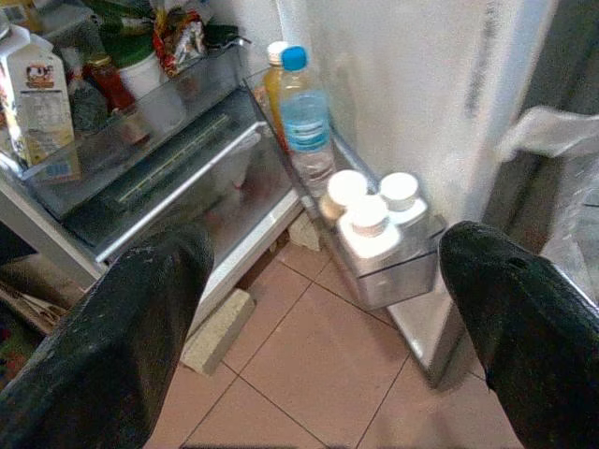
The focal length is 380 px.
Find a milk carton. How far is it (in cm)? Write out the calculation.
Pixel: (37, 98)
Opposite edges: (24, 29), (44, 158)
Apparent span = √((44 − 24)² + (158 − 29)²) = 131 px
Physical span ≈ 17.6 cm
Depth = focal length × physical span ÷ apparent span = 380 × 17.6 ÷ 131 = 51.1 cm
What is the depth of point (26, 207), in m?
0.459
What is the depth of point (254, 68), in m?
0.770
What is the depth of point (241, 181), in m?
0.793
